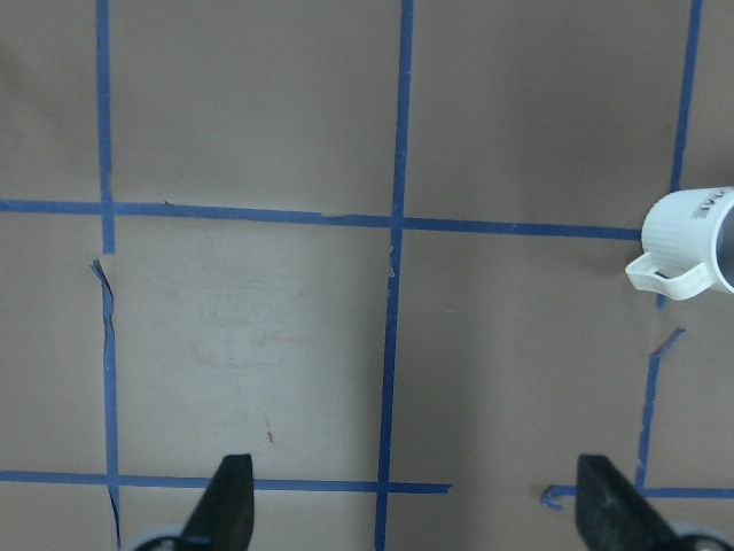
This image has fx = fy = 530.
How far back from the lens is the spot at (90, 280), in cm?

44.6 centimetres

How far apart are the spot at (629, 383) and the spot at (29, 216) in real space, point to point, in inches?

21.2 inches

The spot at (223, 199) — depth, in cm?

44.3 centimetres

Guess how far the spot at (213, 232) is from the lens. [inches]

17.6 inches

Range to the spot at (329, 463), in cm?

47.9 centimetres

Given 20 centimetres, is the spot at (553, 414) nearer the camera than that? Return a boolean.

False

